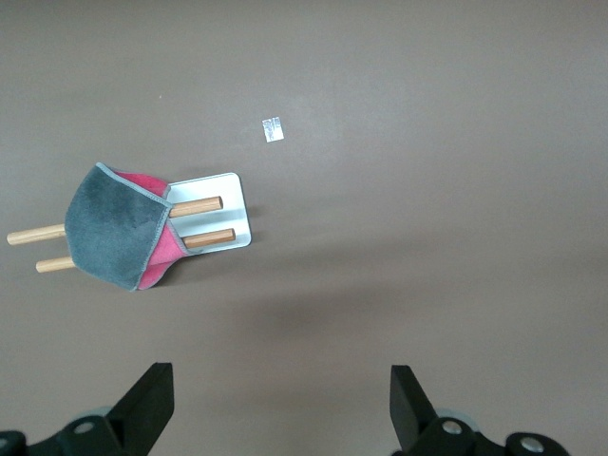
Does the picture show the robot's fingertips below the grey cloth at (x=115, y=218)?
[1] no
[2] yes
2
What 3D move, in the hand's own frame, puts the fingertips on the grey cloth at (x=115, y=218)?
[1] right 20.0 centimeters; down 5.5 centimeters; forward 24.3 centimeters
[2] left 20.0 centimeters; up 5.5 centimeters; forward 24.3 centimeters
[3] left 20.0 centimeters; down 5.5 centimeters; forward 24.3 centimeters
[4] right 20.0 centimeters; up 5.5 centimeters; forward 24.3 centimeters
2
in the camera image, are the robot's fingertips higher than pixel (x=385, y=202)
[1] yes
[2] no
2
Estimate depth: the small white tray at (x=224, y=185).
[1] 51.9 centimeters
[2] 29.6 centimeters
1
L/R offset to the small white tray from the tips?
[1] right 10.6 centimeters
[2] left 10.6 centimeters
2
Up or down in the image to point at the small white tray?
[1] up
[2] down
1
